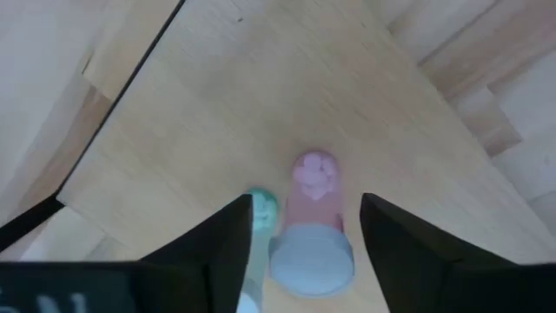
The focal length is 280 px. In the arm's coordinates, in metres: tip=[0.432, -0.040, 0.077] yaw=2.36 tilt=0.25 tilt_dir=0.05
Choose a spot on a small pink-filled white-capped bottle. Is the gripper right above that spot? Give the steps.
Small pink-filled white-capped bottle: pixel (312, 228)
Where the gripper would land: (307, 205)
Error right in the picture ≈ 0.004 m
Error up in the picture ≈ 0.009 m, ignoring height (the point only appears below the landing spot because of the viewpoint)
Picture right, in the arm's axes = (cos(yaw), sin(yaw)) = (cos(2.36), sin(2.36)) = (-0.710, 0.704)
Picture up, in the arm's axes = (-sin(yaw), cos(yaw)) = (-0.704, -0.710)
Move = error right × picture right + error up × picture up = 0.004 × (-0.710, 0.704) + 0.009 × (-0.704, -0.710) = (-0.009, -0.004) m
New position = tip + move = (0.432, -0.040) + (-0.009, -0.004) = (0.423, -0.044) m
Distance to move = √((-0.009)² + (-0.004)²) = 0.010 m
Lined up (within 0.02 m)? 0.010 < 0.02, so yes
